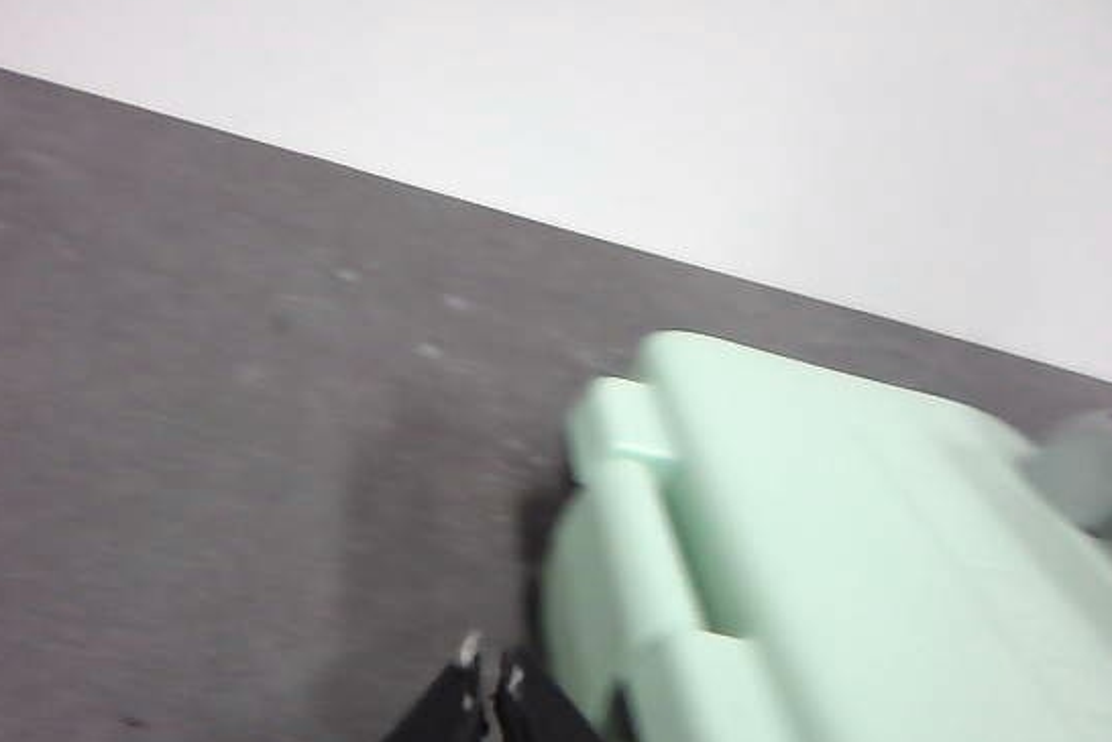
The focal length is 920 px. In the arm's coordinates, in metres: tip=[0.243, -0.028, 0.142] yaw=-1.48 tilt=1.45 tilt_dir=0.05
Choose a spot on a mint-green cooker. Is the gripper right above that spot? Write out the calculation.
Mint-green cooker: pixel (842, 620)
Going straight down, the gripper lands: below the picture
Gap right in the picture: about 0.095 m
Gap up in the picture: about 0.082 m
Picture right, in the arm's axes = (cos(yaw), sin(yaw)) = (cos(-1.48), sin(-1.48)) = (0.091, -0.996)
Picture up, in the arm's axes = (-sin(yaw), cos(yaw)) = (0.996, 0.091)
Move = gap right * picture right + gap up * picture up = 0.095 * (0.091, -0.996) + 0.082 * (0.996, 0.091) = (0.090, -0.087) m
Goal = tip + move = (0.243, -0.028) + (0.090, -0.087) = (0.333, -0.115) m
Distance to move = sqrt(0.090^2 + (-0.087)^2) = 0.125 m
Lined up (within 0.02 m)? 0.125 >= 0.02, so no
